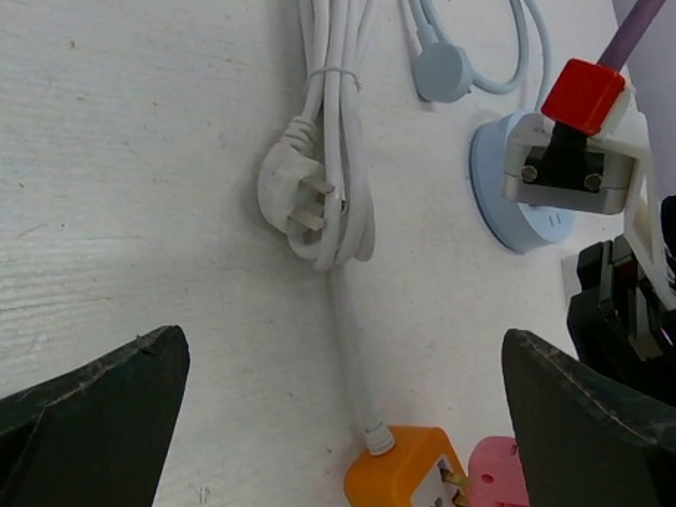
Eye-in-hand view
Against the round blue socket at (523,227), in depth from the camera, the orange power strip at (405,498) is closer.
The gripper backs away from the pink plug at (500,506) by moving to the left.
If the orange power strip at (405,498) were picked up and set down at the round blue socket at (523,227), it would have traveled across the image to the right.
In image terms, the vertical direction the pink plug at (500,506) must move to reach the round blue socket at (523,227) is up.
The depth of the round blue socket at (523,227) relative to the pink plug at (500,506), from the camera's perspective: farther.
